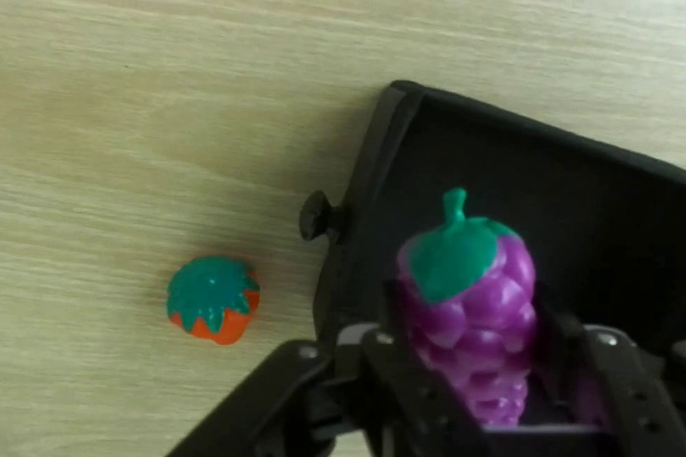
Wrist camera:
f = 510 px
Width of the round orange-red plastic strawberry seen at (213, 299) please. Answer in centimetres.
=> around 4.4cm
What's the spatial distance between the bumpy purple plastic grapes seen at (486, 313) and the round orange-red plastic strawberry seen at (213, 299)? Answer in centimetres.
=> around 15.0cm
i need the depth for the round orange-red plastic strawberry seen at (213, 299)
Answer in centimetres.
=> around 24.1cm
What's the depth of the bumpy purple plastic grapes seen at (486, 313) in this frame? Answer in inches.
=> around 5.3in
